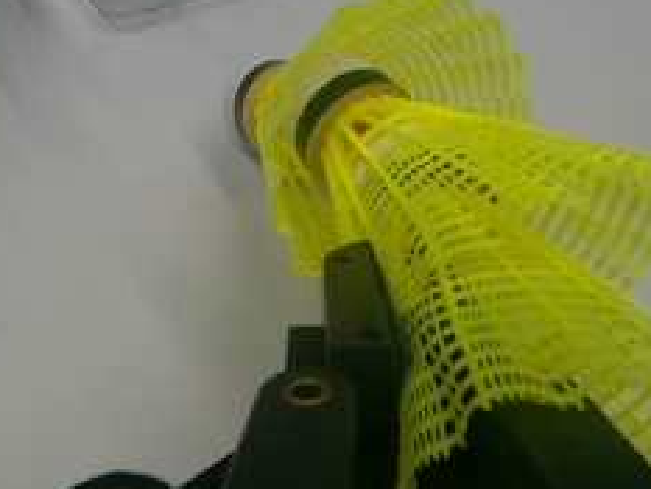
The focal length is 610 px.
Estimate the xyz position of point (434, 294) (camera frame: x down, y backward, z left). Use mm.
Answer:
(7, -81, -15)

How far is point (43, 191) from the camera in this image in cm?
16.7

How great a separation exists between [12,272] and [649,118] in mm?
198

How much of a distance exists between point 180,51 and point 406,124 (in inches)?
5.12

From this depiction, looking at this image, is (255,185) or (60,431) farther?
(255,185)

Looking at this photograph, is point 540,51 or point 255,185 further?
point 540,51

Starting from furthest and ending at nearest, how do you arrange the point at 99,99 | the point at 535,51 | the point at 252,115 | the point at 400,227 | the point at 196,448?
the point at 535,51 → the point at 99,99 → the point at 252,115 → the point at 196,448 → the point at 400,227

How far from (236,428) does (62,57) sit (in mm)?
144

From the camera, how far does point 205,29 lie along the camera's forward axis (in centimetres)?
21.8

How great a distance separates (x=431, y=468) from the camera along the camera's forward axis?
0.073 meters

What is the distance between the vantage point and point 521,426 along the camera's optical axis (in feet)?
0.211

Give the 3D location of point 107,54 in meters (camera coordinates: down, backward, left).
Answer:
(-0.064, -0.207, 0.074)

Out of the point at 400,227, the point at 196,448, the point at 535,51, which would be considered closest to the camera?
the point at 400,227

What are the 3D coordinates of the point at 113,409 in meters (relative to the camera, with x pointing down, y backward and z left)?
(0.035, -0.130, 0.045)

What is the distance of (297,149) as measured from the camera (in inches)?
4.74

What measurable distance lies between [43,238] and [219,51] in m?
0.092

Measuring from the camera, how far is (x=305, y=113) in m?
0.119

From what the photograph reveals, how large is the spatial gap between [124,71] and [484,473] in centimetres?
17.8

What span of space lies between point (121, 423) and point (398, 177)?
7.9 cm

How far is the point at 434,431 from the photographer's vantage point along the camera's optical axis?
7.3 centimetres

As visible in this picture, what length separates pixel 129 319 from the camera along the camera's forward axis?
0.143 metres

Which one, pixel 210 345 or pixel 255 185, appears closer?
pixel 210 345

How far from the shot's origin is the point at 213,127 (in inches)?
7.35
